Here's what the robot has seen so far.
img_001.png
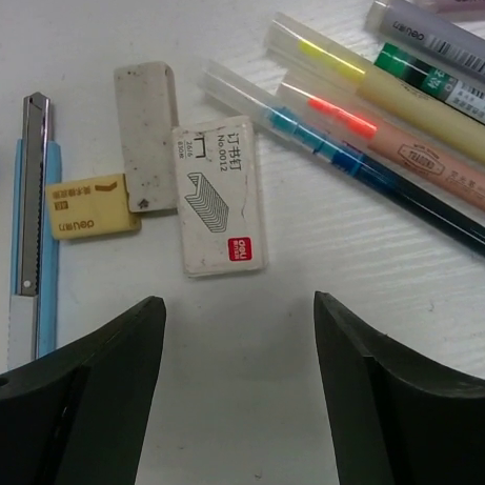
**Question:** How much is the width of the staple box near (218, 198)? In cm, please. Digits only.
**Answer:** 3.0

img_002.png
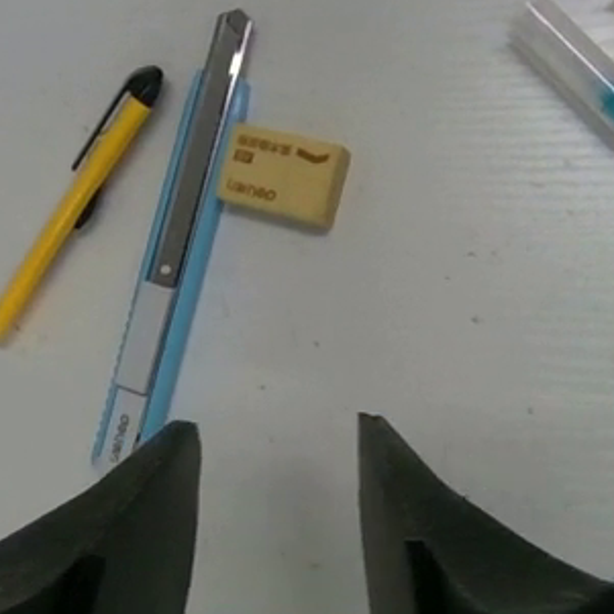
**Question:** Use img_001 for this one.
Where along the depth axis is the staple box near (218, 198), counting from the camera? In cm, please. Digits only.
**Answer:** 14.9

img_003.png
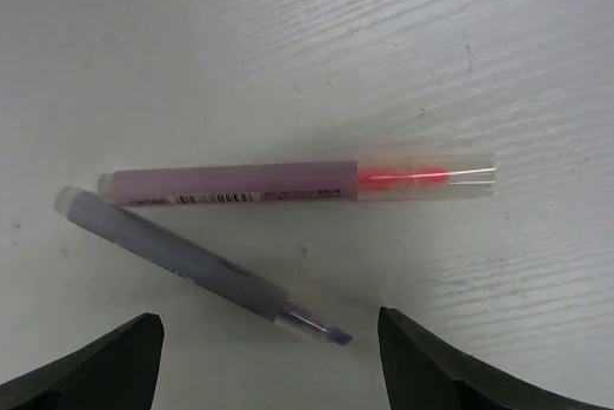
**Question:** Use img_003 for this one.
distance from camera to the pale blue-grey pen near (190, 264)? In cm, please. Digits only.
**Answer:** 15.2

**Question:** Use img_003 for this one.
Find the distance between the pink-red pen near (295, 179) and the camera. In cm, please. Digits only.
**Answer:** 13.9

